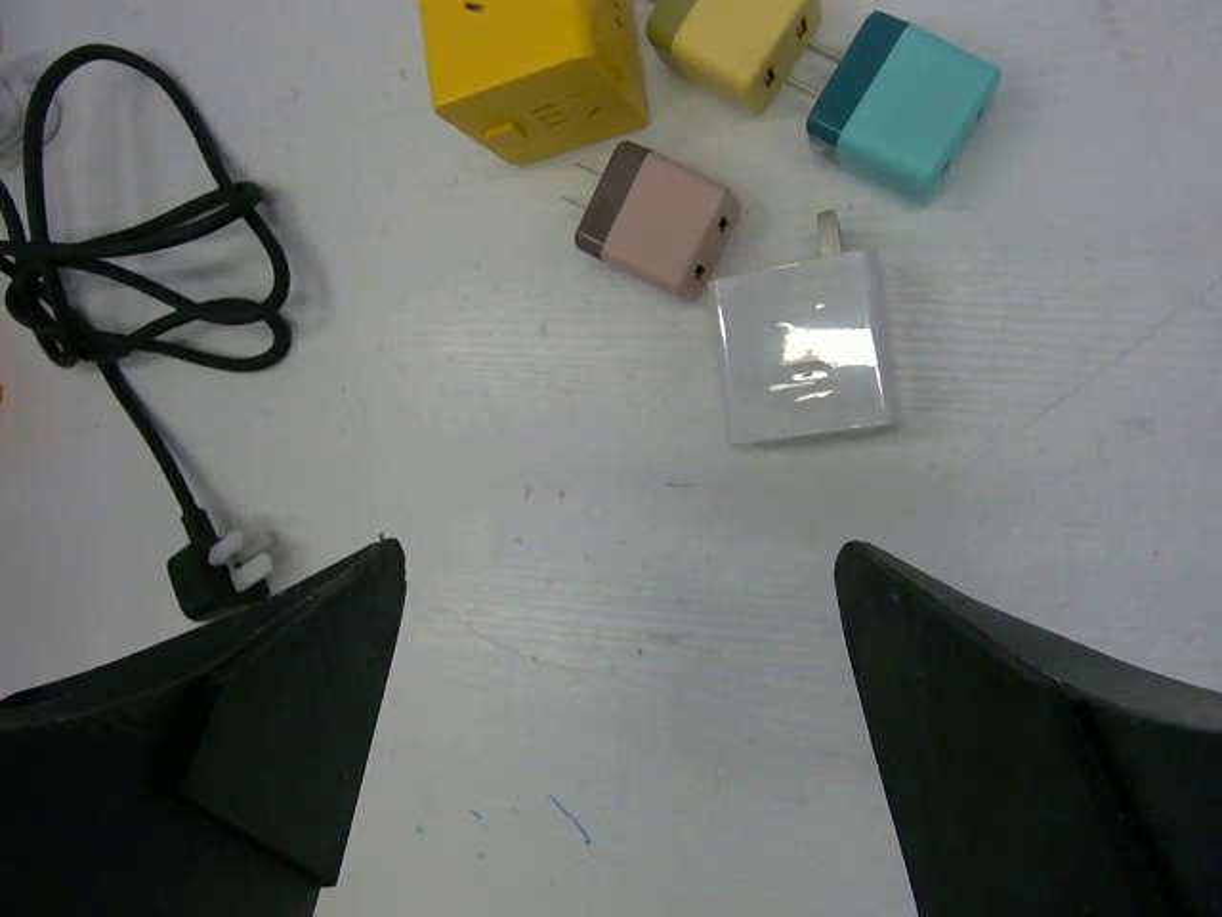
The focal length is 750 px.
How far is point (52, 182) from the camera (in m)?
0.395
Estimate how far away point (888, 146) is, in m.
0.228
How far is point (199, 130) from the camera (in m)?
0.350
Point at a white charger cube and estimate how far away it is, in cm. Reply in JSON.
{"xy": [799, 325], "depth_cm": 23.8}
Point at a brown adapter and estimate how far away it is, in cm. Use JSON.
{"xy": [659, 220], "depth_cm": 25.4}
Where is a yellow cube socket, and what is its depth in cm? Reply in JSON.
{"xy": [537, 77], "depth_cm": 23.6}
